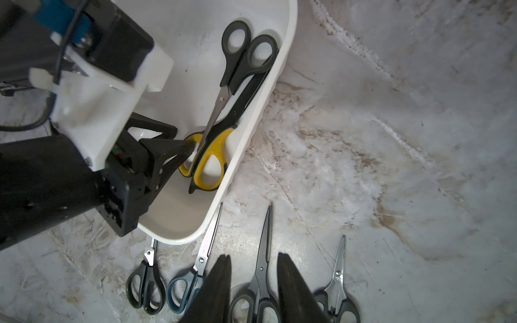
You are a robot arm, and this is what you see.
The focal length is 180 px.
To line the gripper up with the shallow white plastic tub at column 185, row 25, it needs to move 8.4 centimetres left.
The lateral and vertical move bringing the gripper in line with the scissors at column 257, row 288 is 0.2 centimetres right and 15.0 centimetres down.
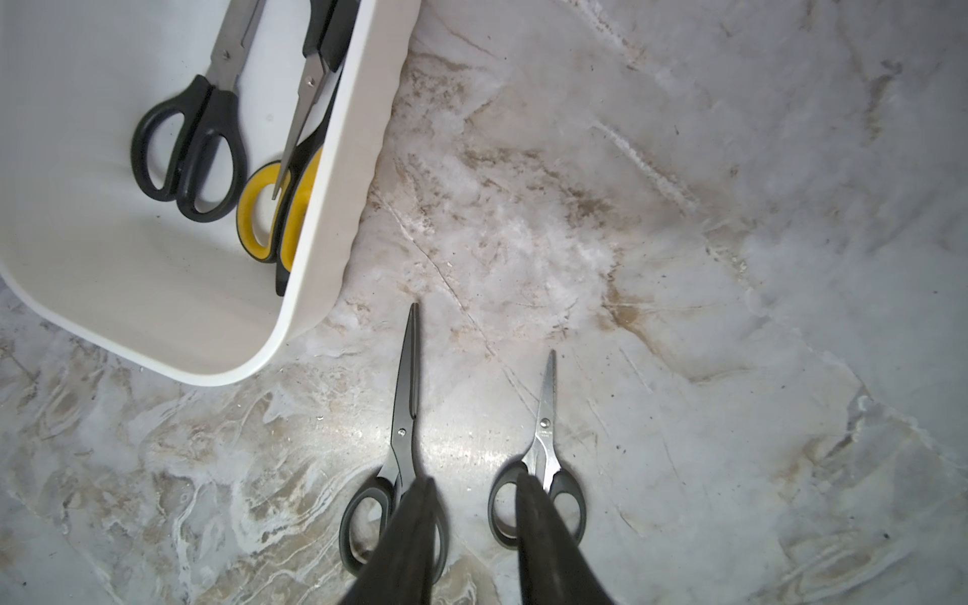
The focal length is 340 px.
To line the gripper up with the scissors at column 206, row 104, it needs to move 16.2 centimetres left.
